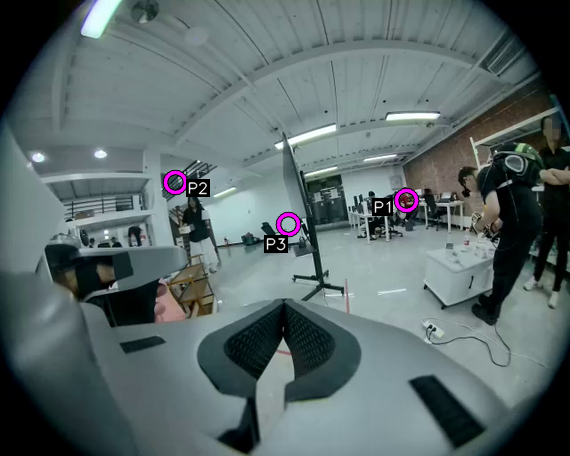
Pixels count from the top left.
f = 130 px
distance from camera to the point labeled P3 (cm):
474
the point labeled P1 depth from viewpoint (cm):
373
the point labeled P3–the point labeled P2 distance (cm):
558
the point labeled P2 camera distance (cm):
499
